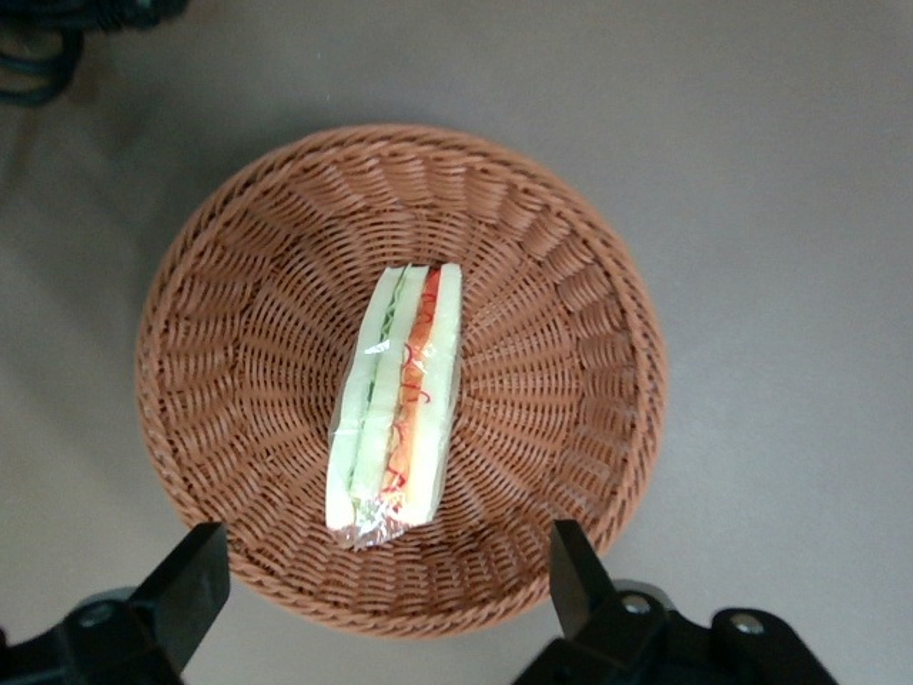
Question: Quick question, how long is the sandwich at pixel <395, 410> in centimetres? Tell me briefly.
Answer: Roughly 15.3 cm at its longest.

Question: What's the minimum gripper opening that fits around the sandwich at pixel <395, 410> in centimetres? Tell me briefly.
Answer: I'd estimate 5.9 cm.

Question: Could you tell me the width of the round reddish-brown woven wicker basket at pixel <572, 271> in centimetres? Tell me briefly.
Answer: That'd be about 29.6 cm.

